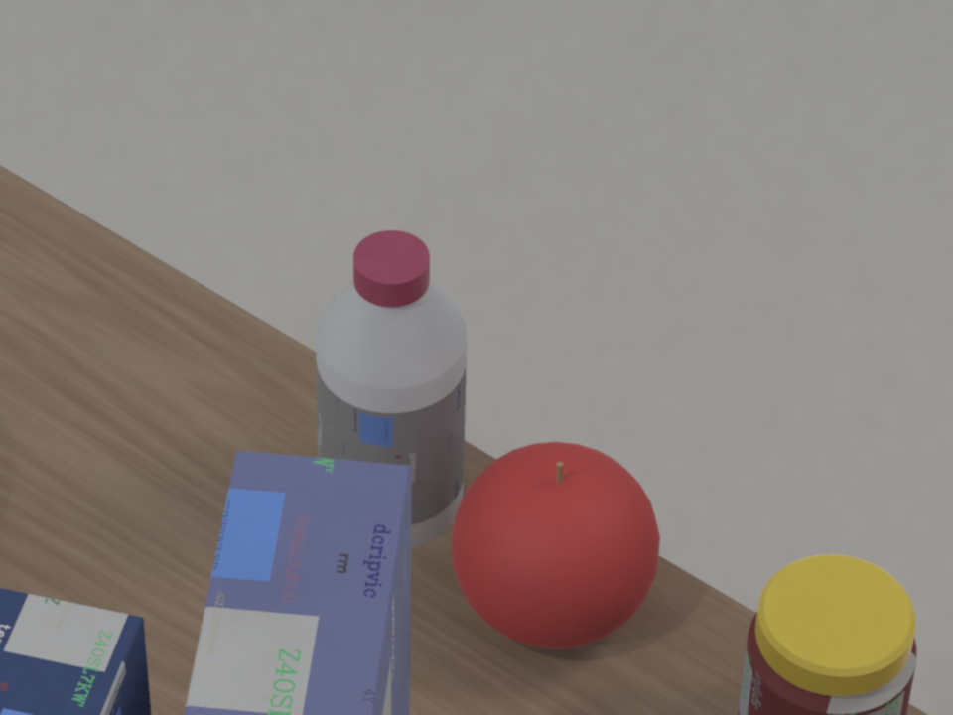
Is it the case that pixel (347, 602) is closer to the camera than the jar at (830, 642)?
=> Yes
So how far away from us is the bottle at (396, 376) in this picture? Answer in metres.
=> 1.32 m
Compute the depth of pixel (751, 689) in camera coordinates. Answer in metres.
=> 1.21 m
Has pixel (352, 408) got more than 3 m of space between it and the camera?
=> No
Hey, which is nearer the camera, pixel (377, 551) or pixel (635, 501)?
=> Pixel (377, 551)
